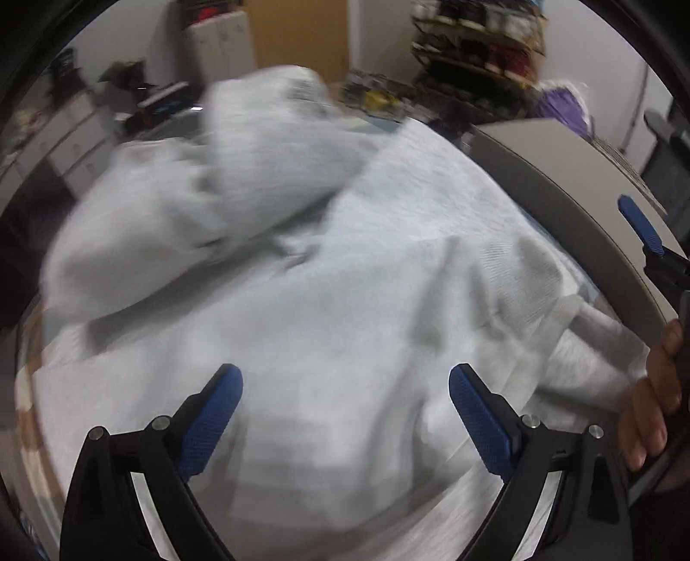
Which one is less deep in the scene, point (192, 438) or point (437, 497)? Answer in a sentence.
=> Between point (192, 438) and point (437, 497), the one that comes first in depth is point (192, 438).
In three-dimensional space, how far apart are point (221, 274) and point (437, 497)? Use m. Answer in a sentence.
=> Point (221, 274) and point (437, 497) are 0.197m apart.
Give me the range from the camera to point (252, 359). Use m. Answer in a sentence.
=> From the viewpoint of this photo, point (252, 359) is 0.146m away.
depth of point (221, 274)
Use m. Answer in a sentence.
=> Point (221, 274) has a depth from the camera of 0.182m.
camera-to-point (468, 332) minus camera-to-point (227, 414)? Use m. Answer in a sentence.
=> Along the optical axis, point (468, 332) is offset behind point (227, 414) by 0.044m.
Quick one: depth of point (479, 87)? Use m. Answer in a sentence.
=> In camera coordinates, point (479, 87) has a depth of 0.807m.
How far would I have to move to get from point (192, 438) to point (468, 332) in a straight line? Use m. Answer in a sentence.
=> A straight line from point (192, 438) to point (468, 332) would be 0.140m long.
